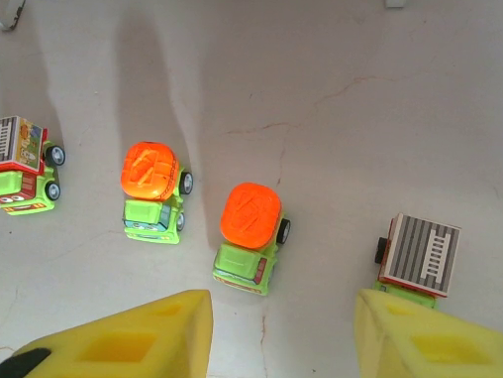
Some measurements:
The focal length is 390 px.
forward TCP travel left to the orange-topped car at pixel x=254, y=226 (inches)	3
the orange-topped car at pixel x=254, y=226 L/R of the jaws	left
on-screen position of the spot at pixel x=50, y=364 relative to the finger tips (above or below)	below
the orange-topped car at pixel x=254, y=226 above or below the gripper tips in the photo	above
